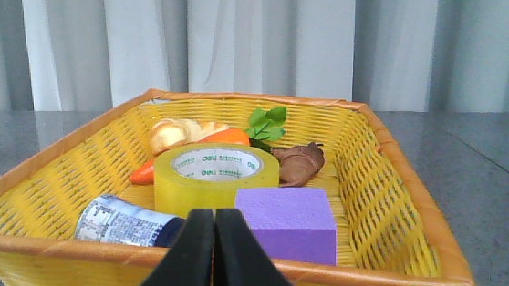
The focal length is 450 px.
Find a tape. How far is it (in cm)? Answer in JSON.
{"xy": [238, 169], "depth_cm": 42.1}
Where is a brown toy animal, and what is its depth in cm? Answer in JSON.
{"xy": [301, 161], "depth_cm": 46.0}
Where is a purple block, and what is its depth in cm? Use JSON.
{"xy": [291, 220], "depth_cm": 26.4}
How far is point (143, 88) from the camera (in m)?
0.758
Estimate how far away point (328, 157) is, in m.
0.533
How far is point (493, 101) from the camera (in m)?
0.752
